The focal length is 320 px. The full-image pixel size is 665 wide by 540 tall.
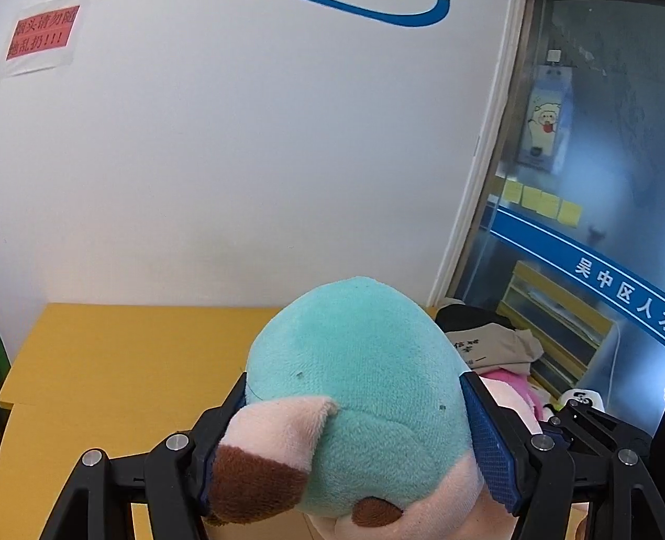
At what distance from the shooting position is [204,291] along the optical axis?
0.874m

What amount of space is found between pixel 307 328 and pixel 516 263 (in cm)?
110.0

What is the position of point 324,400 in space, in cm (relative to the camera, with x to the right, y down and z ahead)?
(-0.3, 3.6, 8.5)

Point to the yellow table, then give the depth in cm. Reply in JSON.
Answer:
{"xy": [100, 349], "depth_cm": 60.5}

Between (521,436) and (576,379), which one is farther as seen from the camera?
(576,379)

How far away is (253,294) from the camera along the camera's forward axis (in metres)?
0.935

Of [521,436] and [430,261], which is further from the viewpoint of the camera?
[430,261]

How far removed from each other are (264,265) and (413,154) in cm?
56.0

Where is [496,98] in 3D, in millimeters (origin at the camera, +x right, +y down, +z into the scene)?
(562, -621, 911)

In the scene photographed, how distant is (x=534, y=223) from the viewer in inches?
36.11

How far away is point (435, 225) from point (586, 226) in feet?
1.706

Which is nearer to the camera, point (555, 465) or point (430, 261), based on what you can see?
point (555, 465)

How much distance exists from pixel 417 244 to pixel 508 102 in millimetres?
649

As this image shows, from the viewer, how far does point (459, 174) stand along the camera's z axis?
1015mm

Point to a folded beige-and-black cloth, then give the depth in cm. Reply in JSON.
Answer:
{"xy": [488, 343], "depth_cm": 74.8}

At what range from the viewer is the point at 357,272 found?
1.037 meters

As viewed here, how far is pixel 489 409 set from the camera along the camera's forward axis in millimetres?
84

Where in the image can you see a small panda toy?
(579, 397)

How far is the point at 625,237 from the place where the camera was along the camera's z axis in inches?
23.87

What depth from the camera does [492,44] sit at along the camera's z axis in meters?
0.824
